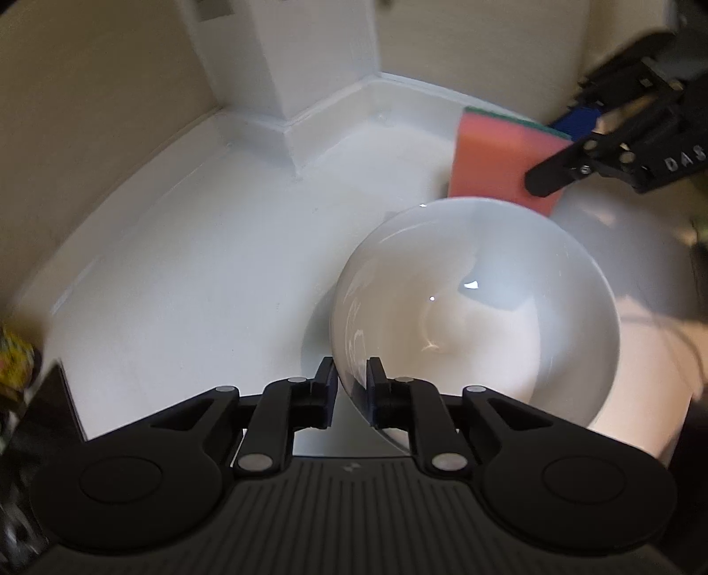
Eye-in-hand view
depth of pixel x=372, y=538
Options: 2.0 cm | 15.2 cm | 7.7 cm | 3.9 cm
3.9 cm
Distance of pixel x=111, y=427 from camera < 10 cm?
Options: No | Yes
No
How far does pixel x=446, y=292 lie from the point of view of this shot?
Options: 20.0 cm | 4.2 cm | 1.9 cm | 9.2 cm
20.0 cm
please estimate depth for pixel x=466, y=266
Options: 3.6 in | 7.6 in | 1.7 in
7.6 in
